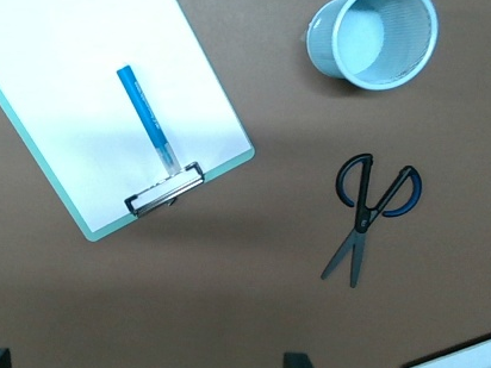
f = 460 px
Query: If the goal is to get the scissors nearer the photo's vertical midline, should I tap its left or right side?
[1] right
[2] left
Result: 1
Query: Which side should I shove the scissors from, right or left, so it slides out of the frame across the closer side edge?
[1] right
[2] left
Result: 2
